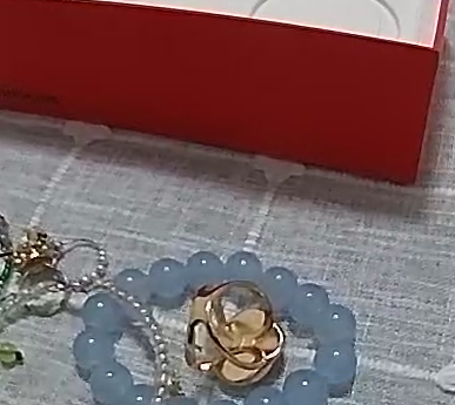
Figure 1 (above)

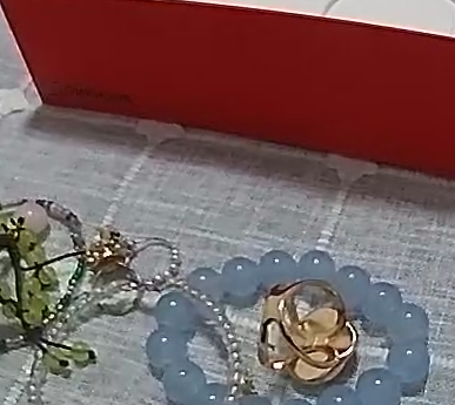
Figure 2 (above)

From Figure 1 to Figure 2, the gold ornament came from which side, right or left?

Left

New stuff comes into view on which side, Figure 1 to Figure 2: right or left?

Left

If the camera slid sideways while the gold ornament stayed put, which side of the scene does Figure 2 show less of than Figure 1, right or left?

Right

